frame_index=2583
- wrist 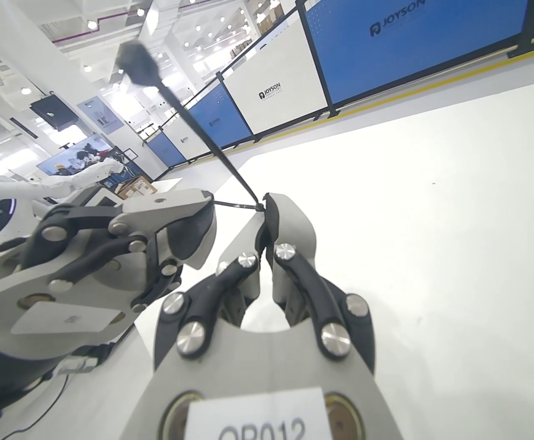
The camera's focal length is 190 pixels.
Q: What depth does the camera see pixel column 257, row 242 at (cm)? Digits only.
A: 10.2
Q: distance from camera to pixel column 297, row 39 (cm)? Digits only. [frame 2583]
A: 159.4
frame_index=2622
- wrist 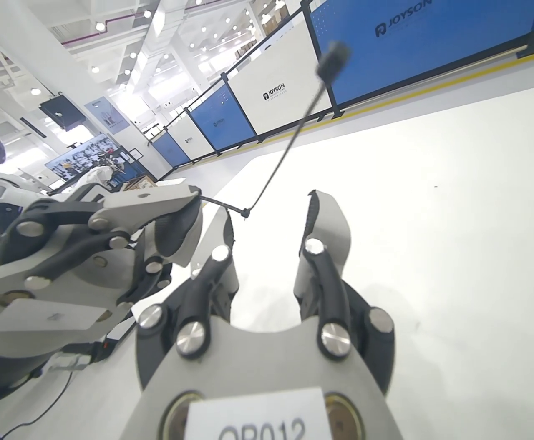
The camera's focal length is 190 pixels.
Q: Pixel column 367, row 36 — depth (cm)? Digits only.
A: 140.4
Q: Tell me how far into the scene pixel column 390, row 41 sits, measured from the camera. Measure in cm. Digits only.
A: 137.0
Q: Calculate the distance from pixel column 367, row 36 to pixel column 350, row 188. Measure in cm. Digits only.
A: 173.5
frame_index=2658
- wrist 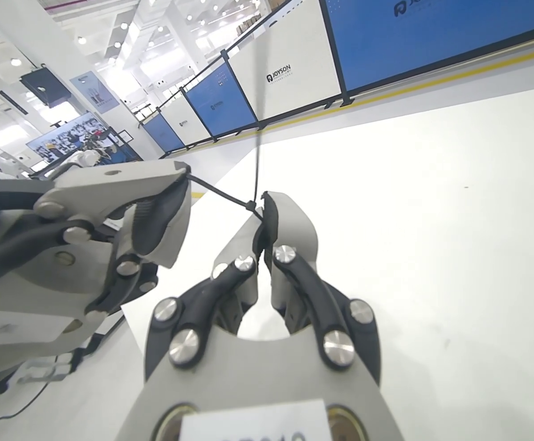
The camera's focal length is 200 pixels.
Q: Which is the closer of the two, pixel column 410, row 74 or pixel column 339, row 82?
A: pixel column 410, row 74
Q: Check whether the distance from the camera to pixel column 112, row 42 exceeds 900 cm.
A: No
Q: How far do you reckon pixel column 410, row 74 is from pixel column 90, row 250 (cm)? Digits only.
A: 206.7
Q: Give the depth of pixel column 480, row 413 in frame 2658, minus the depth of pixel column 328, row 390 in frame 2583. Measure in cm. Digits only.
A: 7.5
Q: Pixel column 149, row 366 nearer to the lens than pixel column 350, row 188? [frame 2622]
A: Yes
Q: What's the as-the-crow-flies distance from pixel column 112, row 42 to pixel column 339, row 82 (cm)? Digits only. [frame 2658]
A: 462.4
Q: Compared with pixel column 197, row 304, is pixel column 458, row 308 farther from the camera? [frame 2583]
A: Yes
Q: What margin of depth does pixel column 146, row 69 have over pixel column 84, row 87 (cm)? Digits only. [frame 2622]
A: 137.2
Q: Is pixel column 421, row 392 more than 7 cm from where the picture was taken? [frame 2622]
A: Yes
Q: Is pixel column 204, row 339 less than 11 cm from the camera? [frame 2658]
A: Yes
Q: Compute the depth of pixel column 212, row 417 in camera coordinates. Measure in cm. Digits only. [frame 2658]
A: 5.1
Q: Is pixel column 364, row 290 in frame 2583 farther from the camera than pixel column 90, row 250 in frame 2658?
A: Yes
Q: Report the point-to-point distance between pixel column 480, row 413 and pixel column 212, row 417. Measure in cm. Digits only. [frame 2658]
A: 18.4
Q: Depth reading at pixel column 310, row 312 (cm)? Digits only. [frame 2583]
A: 6.7
